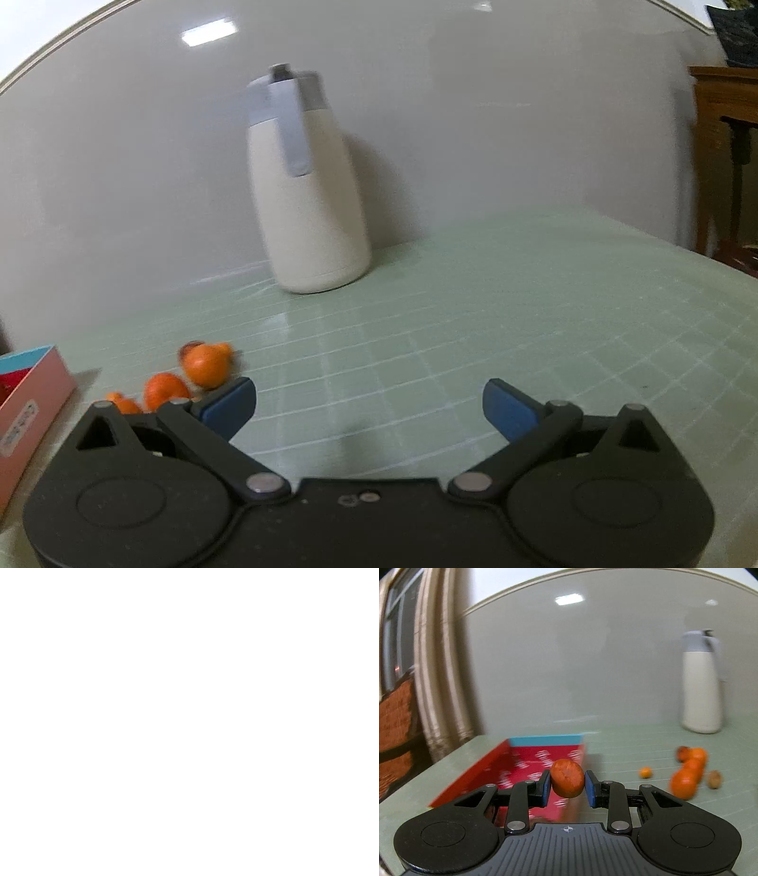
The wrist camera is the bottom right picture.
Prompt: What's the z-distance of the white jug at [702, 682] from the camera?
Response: About 0.32 m

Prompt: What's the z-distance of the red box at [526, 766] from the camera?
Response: About 0.35 m

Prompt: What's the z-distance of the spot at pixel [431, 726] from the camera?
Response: About 0.55 m

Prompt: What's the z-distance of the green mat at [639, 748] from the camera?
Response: About 0.36 m

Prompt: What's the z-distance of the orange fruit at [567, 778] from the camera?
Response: About 0.13 m

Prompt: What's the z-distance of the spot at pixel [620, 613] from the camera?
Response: About 0.43 m

